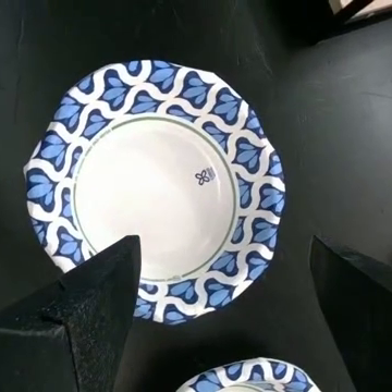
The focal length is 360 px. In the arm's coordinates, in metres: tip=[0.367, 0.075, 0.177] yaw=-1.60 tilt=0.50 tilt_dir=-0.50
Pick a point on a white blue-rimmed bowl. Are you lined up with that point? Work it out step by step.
White blue-rimmed bowl: pixel (164, 207)
Spot straight below the gripper: (160, 235)
Error right in the image ≈ 0.004 m
Error up in the image ≈ 0.023 m
Image right, in the arm's axes = (cos(yaw), sin(yaw)) = (cos(-1.60), sin(-1.60)) = (-0.029, -1.000)
Image up, in the arm's axes = (-sin(yaw), cos(yaw)) = (1.000, -0.029)
Move = error right * image right + error up * image up = 0.004 * (-0.029, -1.000) + 0.023 * (1.000, -0.029) = (0.023, -0.005) m
Goal = tip + move = (0.367, 0.075) + (0.023, -0.005) = (0.390, 0.070) m
Length of the move = sqrt(0.023^2 + (-0.005)^2) = 0.024 m
Lined up (within 0.02 m)? 0.024 >= 0.02, so no
